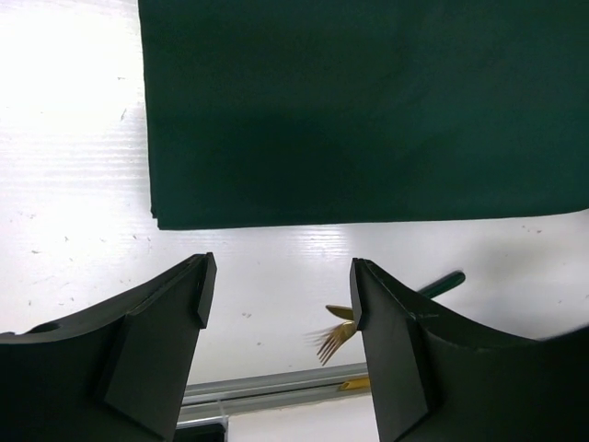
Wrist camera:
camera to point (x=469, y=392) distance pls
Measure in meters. 0.056 m
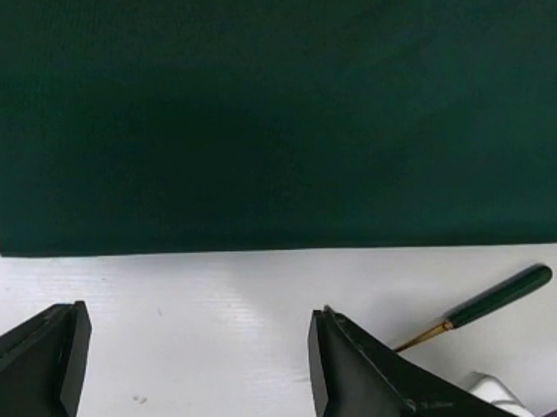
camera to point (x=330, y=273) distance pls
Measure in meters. 0.373 m
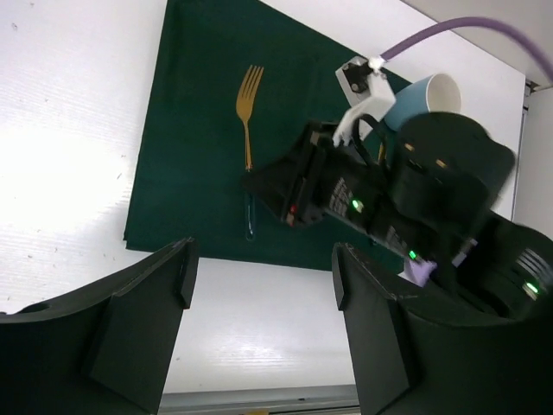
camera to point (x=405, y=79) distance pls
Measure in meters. 0.622 m
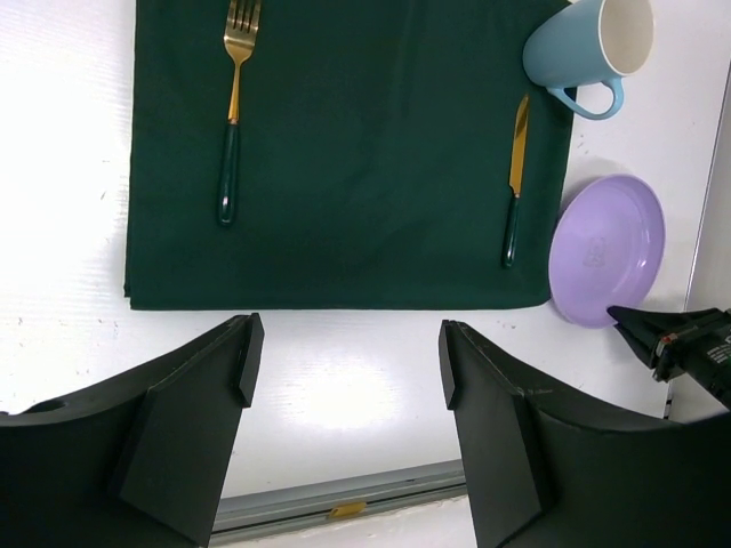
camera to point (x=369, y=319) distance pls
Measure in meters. 0.462 m
